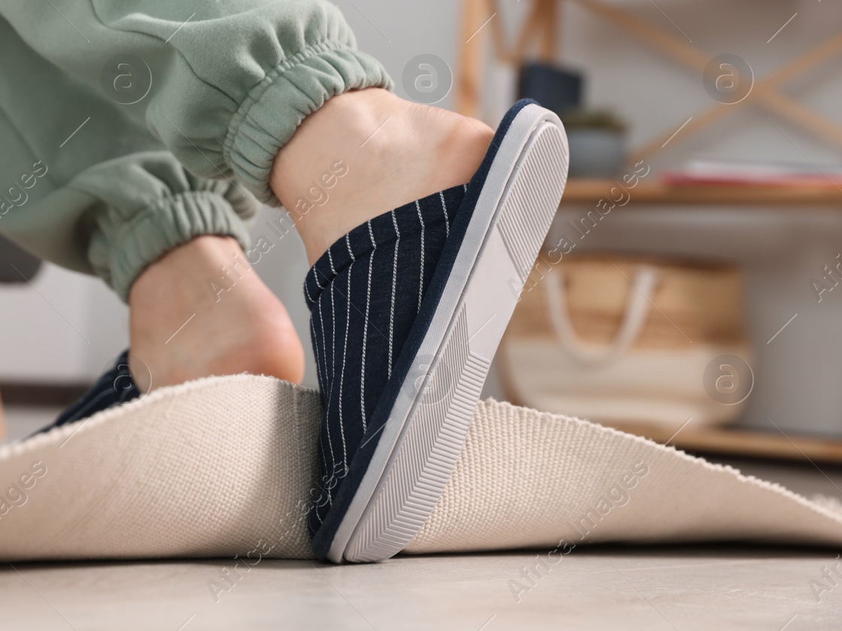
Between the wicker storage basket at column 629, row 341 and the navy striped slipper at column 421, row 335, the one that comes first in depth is the navy striped slipper.
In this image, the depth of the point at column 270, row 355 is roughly 999 mm.
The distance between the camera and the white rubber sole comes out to 860 mm.
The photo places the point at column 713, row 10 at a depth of 2412 mm.
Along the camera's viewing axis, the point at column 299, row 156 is 905 mm out.
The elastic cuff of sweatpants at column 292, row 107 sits 900 mm from the camera.
